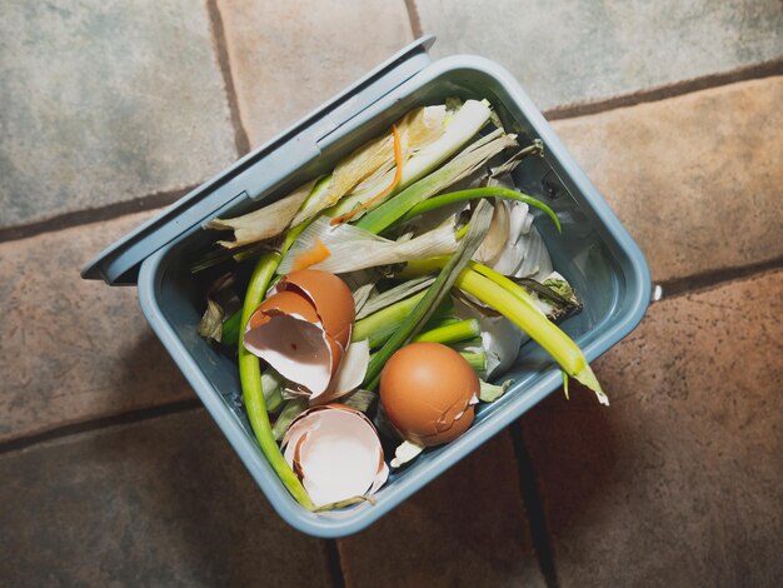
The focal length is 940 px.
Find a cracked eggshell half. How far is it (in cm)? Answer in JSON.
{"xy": [294, 340], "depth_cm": 40.8}
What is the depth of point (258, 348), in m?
0.404
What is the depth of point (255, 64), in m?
0.520
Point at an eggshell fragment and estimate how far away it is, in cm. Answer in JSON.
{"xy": [335, 453], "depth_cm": 41.3}
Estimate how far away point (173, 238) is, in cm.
38.8
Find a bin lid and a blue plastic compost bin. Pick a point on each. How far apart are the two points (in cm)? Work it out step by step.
Bin lid: pixel (257, 168), depth ≈ 39.1 cm
Blue plastic compost bin: pixel (312, 157), depth ≈ 39.3 cm
Offset in the image plane ≈ 2.3 cm
Depth offset = 39.3 - 39.1 = 0.2 cm
Total distance = √(offset in the image plane² + depth offset²) = √(2.3² + 0.2²) = 2.3 cm
